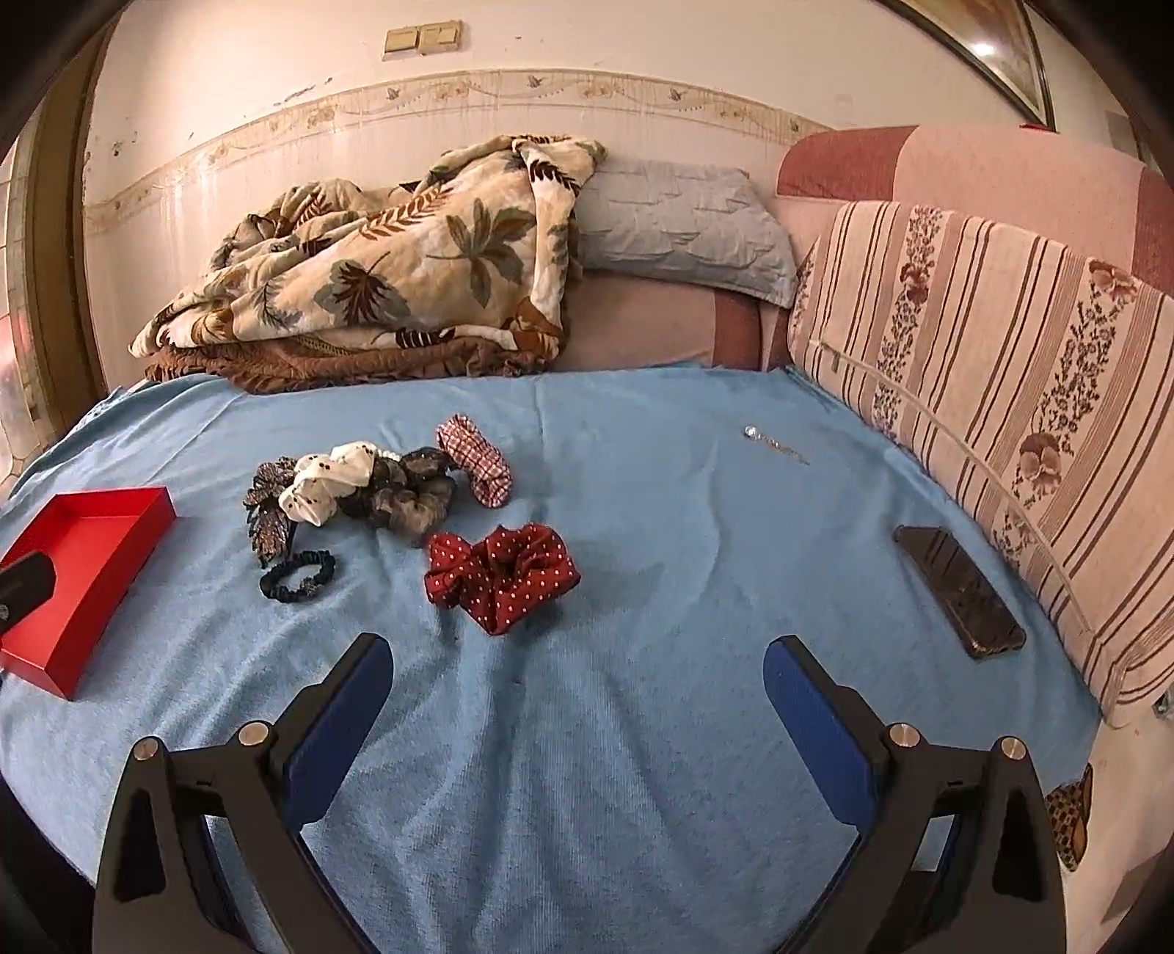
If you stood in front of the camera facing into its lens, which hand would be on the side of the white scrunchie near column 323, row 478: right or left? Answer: Right
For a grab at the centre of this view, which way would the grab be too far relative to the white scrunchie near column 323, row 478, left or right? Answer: Right
